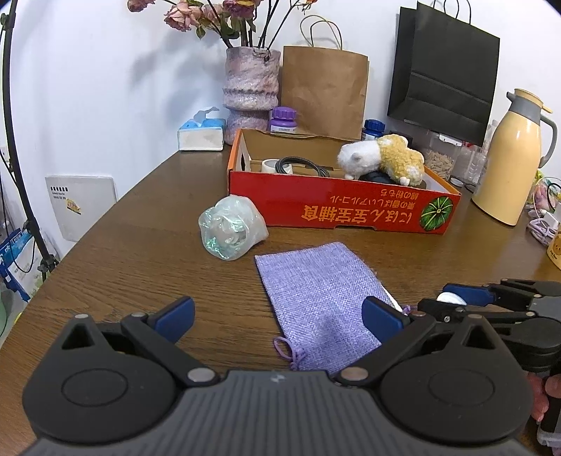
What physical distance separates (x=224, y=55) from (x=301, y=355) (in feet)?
2.306

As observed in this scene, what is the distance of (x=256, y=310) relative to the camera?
215mm

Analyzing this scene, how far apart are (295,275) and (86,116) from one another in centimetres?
91.0

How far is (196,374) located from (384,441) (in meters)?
0.048

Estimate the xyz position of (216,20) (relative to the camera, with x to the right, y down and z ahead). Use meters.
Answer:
(-0.140, -0.479, 0.427)

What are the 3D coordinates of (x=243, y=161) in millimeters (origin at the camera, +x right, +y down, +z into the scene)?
(-56, -117, 408)

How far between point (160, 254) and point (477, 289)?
0.324 m

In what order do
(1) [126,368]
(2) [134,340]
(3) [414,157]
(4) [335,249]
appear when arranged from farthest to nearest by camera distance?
(3) [414,157] > (4) [335,249] > (2) [134,340] > (1) [126,368]

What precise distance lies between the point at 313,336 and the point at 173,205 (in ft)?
0.874

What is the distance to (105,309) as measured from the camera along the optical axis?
189mm

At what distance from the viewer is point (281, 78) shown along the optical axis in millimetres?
572

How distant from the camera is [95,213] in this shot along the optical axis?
0.861 metres

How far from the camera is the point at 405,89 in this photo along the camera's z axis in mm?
493

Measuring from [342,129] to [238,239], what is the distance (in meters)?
0.463

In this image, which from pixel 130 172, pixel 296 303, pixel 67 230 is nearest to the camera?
pixel 296 303

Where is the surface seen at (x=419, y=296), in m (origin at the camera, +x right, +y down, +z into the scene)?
(0.148, 0.066, 0.242)

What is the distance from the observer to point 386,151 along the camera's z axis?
355 millimetres

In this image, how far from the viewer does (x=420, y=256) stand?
11.87 inches

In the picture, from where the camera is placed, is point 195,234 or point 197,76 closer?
point 195,234

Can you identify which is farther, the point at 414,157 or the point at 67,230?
the point at 67,230

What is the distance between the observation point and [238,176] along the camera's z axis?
27.7 cm

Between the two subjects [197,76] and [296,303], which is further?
[197,76]

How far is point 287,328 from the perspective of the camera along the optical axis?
0.618ft
